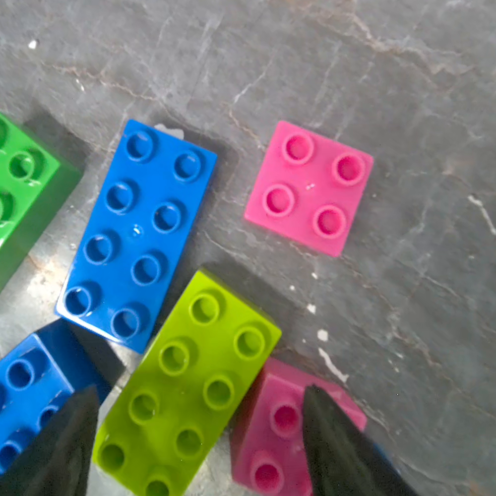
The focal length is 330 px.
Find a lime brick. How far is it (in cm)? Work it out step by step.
Pixel: (183, 370)
Edge pixels: (124, 486), (241, 299)
Apparent size = sqrt((241 - 124)^2 + (486 - 299)^2) = 221 px
Physical size: about 6.4 cm
Depth = focal length * physical size / apparent size = 330 * 6.4 / 221 = 9.6 cm
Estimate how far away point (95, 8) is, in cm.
13.2
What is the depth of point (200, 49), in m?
0.128
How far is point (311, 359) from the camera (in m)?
0.119
